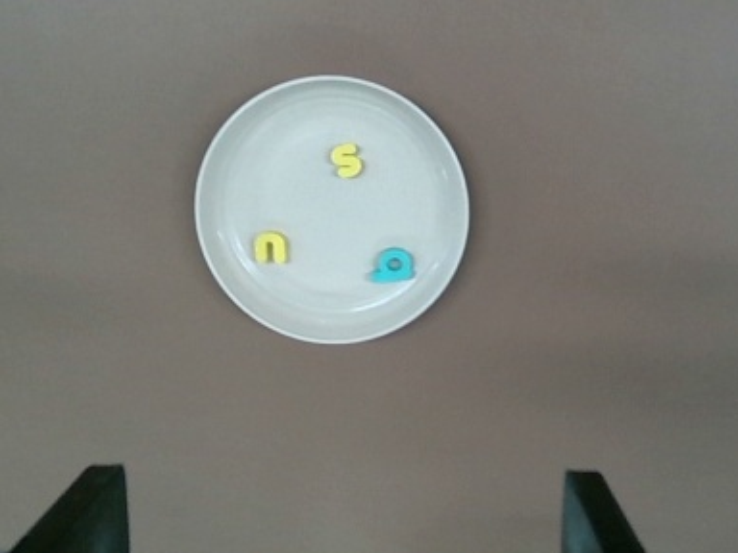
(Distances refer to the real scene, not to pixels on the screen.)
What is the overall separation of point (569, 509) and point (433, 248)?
41.5cm

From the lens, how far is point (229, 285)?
565 millimetres

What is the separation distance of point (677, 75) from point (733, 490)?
338 mm

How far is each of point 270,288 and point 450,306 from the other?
139 millimetres

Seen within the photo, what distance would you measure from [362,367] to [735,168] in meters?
0.321

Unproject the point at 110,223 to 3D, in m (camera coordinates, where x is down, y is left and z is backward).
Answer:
(-0.041, 0.198, -0.578)

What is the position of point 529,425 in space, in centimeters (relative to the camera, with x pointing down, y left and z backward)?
(11.8, -12.9, -60.0)

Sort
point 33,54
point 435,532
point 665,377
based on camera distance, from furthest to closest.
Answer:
point 435,532
point 665,377
point 33,54

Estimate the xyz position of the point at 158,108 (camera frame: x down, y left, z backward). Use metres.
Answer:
(-0.125, 0.156, -0.550)

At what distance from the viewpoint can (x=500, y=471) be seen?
24.17 inches

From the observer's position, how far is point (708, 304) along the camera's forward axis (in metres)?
0.562

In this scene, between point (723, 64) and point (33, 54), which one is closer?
point (723, 64)

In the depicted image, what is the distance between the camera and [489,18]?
515 mm

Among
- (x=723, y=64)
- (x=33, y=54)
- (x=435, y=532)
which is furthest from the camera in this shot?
(x=435, y=532)

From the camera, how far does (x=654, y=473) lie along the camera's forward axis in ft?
1.981

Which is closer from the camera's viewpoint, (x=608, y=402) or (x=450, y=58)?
(x=450, y=58)

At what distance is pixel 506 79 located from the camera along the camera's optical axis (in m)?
0.526

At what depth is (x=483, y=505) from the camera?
2.047 ft

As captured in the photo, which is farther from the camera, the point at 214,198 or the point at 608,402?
the point at 608,402

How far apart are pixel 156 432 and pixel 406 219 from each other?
0.273 m

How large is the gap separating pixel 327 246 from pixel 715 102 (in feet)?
0.998

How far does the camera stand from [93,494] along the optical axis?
14.0cm

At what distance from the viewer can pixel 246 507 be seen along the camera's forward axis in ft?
2.103
